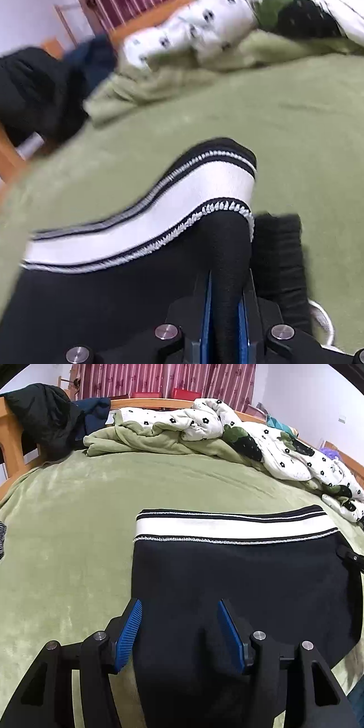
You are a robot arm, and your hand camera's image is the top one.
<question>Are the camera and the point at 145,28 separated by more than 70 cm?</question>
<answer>Yes</answer>
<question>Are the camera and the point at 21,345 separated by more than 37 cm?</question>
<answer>No</answer>
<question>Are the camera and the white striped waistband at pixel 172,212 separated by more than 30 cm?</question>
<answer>No</answer>
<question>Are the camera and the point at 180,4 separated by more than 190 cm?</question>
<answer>No</answer>
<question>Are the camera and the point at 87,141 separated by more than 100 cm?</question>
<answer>No</answer>
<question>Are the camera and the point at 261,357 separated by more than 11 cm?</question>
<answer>No</answer>
